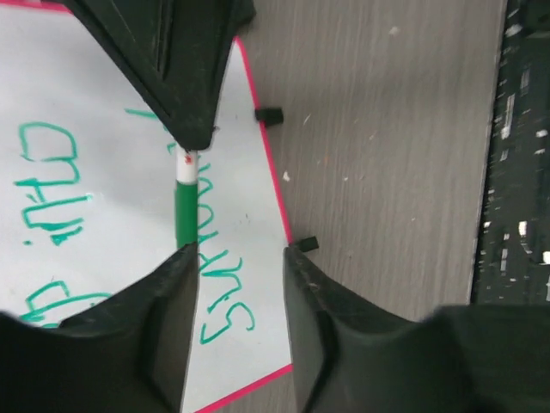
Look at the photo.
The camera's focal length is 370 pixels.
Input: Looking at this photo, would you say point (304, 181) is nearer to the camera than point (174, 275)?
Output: no
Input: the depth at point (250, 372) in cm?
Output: That's 32.6 centimetres.
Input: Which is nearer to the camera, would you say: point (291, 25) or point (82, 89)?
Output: Point (82, 89) is closest.
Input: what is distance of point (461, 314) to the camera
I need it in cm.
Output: It's roughly 3.7 centimetres from the lens.
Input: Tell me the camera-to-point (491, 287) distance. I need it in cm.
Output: Maybe 36.7 centimetres.
